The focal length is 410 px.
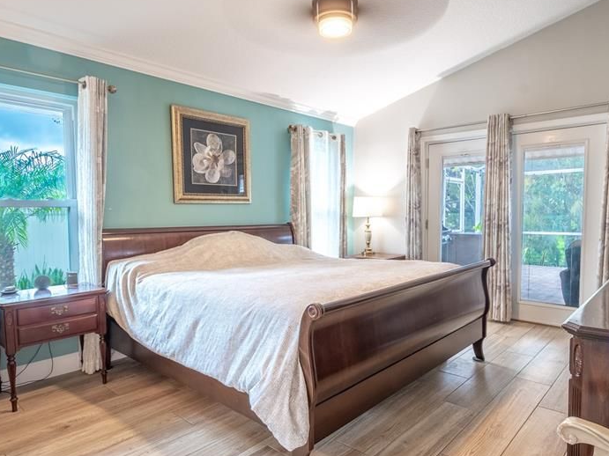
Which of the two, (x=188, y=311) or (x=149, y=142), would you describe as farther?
(x=149, y=142)

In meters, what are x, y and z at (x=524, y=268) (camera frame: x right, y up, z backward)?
(2.39, -0.45, -4.45)

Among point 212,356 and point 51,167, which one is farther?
point 51,167

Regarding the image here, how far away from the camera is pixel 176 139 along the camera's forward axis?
3.69 meters

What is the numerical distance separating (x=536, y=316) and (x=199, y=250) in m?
3.56

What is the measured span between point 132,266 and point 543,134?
163 inches

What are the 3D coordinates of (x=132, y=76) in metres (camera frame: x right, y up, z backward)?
(-1.45, 1.28, -3.44)

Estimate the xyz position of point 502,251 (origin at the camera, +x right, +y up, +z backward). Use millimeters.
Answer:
(2112, -249, -4366)

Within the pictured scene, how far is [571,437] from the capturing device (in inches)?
40.0

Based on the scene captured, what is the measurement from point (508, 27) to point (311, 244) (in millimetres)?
2979

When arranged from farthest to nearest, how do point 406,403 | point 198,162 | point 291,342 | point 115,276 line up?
point 198,162 > point 115,276 > point 406,403 > point 291,342

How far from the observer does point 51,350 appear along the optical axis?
120 inches

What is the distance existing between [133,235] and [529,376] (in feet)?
10.7

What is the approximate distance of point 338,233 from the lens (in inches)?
209

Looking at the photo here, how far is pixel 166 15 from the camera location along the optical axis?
2.91m

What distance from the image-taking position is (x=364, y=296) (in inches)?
77.3

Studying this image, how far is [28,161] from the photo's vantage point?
2992 mm

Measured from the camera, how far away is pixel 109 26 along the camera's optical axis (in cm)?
294

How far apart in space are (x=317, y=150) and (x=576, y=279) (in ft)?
10.2

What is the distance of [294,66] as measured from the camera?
13.0ft

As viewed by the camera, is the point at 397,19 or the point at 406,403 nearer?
the point at 406,403

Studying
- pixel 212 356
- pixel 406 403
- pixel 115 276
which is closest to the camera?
pixel 212 356

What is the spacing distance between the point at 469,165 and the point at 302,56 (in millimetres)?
2356
